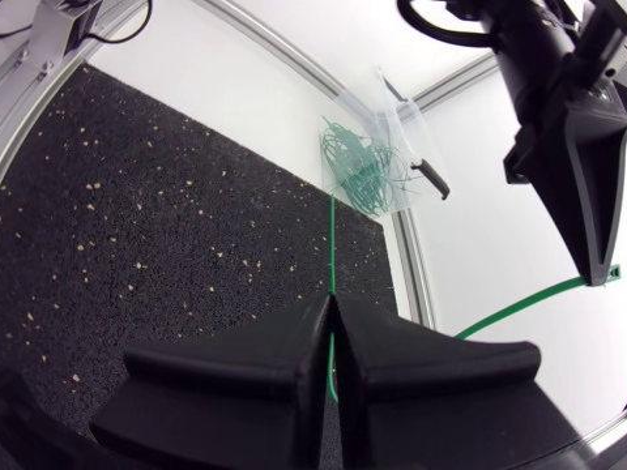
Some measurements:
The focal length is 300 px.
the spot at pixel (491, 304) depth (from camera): 0.502 metres
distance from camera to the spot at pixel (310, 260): 0.400 metres
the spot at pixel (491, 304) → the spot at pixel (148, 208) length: 0.592 metres
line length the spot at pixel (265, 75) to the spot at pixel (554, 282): 0.694 metres
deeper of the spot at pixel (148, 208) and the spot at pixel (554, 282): the spot at pixel (554, 282)
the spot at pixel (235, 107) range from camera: 0.422 metres
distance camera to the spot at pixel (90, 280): 0.191 metres
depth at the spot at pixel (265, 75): 0.526 metres
